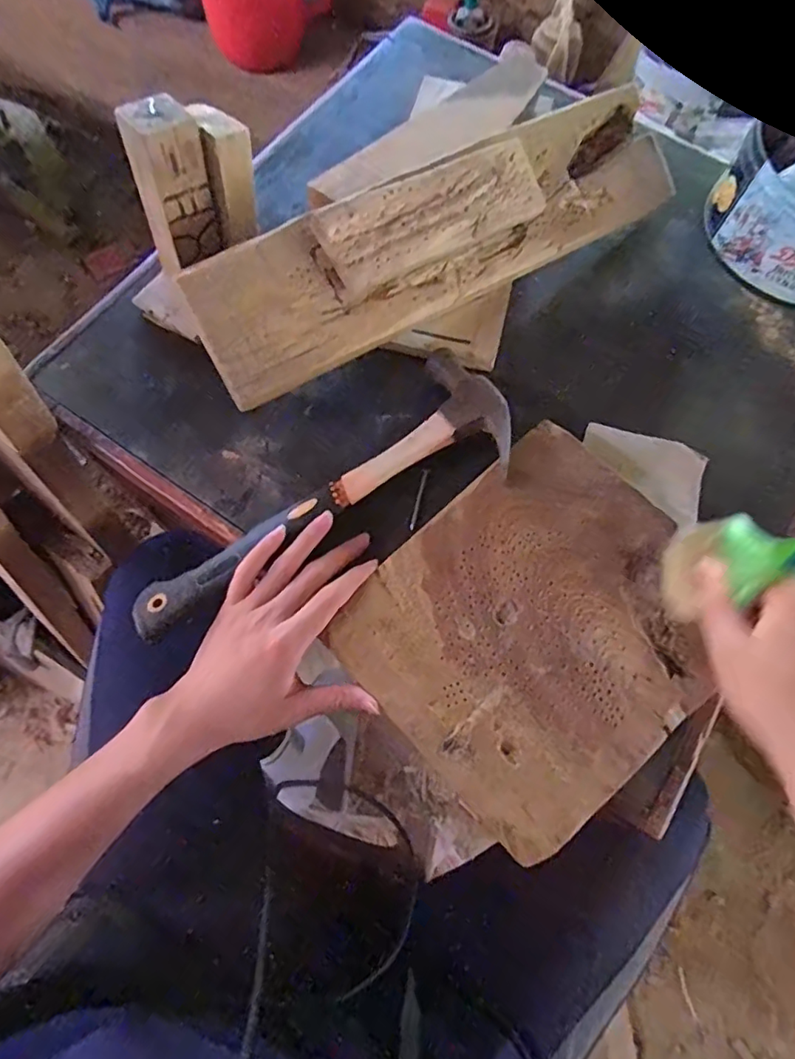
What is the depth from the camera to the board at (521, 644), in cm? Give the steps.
Opposite edges: (538, 424), (538, 863)
True size across the line of sight ~ 32.1 cm
Apparent size = 863 - 424 = 439 px
Focal length ~ 550 px
Depth = focal length * true size / apparent size = 550 * 32.1 / 439 = 40.2 cm
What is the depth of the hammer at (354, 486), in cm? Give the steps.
Opposite edges: (134, 604), (511, 418)
True size across the line of sight ~ 33.6 cm
Apparent size = sqrt((511 - 134)**2 + (604 - 418)**2) = 420 px
Depth = focal length * true size / apparent size = 550 * 33.6 / 420 = 44.0 cm
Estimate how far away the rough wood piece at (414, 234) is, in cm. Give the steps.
Opposite edges: (316, 263), (528, 159)
True size across the line of sight ~ 18.8 cm
Apparent size = sqrt((528 - 316)**2 + (263 - 159)**2) = 236 px
Depth = focal length * true size / apparent size = 550 * 18.8 / 236 = 43.8 cm
